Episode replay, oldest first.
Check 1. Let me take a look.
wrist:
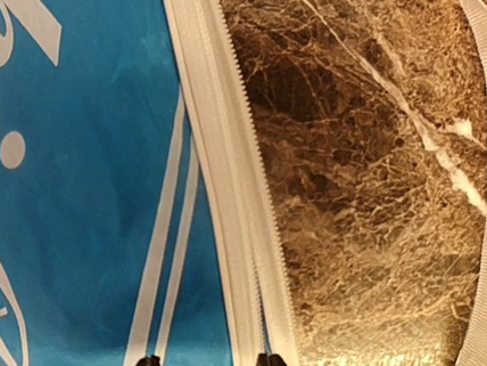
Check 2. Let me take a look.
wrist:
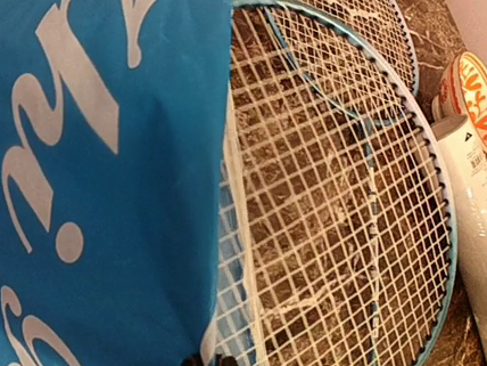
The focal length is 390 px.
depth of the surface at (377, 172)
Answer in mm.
315mm
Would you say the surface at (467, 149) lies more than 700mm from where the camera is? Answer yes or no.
no
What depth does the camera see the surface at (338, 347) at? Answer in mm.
272mm
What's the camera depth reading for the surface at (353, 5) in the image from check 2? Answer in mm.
363mm
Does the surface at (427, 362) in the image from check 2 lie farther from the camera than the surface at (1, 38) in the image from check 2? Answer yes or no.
yes
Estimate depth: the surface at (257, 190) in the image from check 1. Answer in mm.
124mm
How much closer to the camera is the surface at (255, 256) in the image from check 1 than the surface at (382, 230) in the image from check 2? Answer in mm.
193mm
